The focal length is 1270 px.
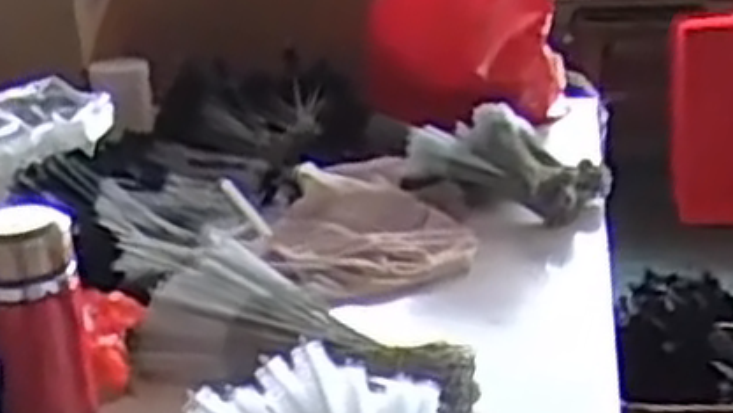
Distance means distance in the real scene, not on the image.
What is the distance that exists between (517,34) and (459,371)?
2.519 ft

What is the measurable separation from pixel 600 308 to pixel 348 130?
1.506 feet

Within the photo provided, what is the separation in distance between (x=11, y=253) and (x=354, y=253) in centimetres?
49.2

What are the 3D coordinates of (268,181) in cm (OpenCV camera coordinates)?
(-11.6, -2.9, 150.7)

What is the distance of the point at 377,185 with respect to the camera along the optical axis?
1397 millimetres

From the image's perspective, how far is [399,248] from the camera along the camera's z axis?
4.190 ft

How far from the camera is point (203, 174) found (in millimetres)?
1517

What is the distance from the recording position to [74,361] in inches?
35.09

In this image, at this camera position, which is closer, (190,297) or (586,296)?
(190,297)

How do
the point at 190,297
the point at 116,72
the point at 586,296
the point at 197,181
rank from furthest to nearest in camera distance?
1. the point at 116,72
2. the point at 197,181
3. the point at 586,296
4. the point at 190,297

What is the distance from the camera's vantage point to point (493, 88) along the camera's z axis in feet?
5.425

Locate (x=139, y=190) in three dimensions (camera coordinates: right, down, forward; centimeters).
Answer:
(-23.9, -1.7, 134.5)

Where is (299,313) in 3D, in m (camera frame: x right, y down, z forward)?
(-0.056, 0.091, 1.079)

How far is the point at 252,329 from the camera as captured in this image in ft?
3.443

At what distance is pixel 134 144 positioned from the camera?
154.4cm

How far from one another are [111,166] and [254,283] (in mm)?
364

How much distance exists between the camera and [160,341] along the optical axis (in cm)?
105.8

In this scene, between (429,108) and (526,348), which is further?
(429,108)

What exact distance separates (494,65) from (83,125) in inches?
21.96

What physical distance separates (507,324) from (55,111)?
569 mm

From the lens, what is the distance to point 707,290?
1.666 m

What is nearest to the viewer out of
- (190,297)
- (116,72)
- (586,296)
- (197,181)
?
(190,297)

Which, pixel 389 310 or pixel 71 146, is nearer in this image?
pixel 389 310
